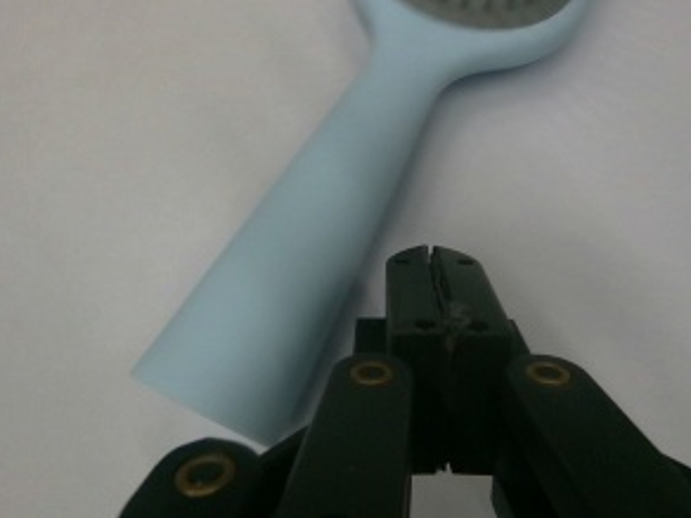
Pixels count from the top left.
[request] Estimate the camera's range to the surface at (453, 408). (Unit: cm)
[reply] Approx. 7.5 cm
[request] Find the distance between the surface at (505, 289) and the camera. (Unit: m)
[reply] Approx. 0.128 m
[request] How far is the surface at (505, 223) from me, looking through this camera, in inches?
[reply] Approx. 5.3 in
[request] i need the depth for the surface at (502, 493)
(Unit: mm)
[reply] Approx. 70 mm
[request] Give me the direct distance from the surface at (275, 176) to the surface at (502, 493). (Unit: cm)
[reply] Approx. 9.6 cm
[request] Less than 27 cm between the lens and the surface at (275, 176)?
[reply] Yes
